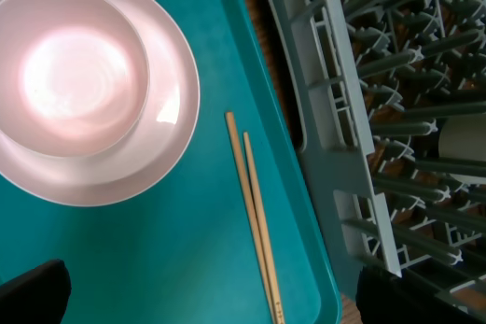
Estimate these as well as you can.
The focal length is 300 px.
[request] How much approach distance remains between the fingertips and the teal tray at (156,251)? Tell me briefly.
[reply] 15.2 cm forward.
[request] What is the depth gap between the gripper fingertips and the bowl at (61,69), along the approach direction only? Tell me briefly.
[reply] Roughly 19.1 cm ahead of the tips.
[request] By how much should the gripper move forward to bring its tips level with the plate at (98,180)? Tell me briefly.
[reply] Approx. 16.3 cm.
[request] In the gripper's own coordinates, how far up or down is the bowl at (61,69) from its approach axis? Tell me briefly.
[reply] Around 3.6 cm up, I think.
[request] Tell me whether the plate at (98,180) sits left of the fingers.
[reply] yes
